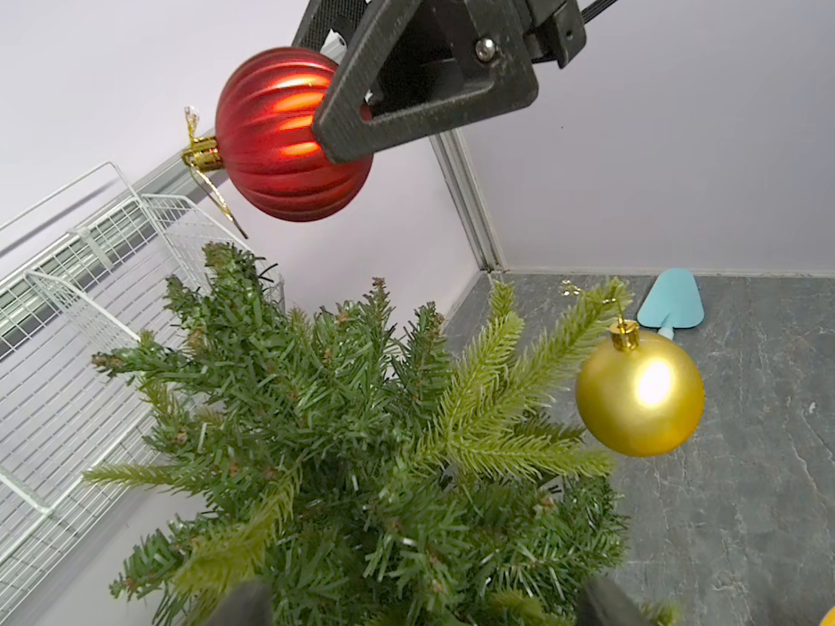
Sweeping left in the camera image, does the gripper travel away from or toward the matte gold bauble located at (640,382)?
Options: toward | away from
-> away from
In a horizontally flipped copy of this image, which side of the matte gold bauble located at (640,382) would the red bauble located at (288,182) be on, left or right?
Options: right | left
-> right
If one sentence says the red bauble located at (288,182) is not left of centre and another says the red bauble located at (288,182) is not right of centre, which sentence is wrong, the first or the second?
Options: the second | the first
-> the first
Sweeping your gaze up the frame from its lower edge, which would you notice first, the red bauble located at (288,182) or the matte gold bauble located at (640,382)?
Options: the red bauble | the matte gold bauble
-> the matte gold bauble
